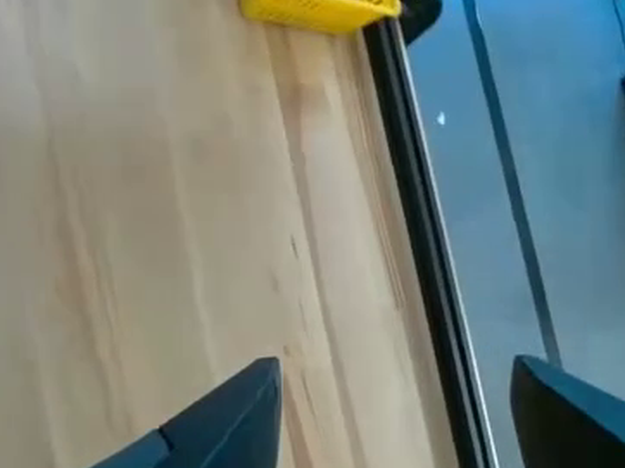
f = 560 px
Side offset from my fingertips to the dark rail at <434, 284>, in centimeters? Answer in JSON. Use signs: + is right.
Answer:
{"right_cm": 5.6}
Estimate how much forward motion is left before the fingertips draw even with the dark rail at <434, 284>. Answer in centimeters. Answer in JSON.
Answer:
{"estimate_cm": 32.5}
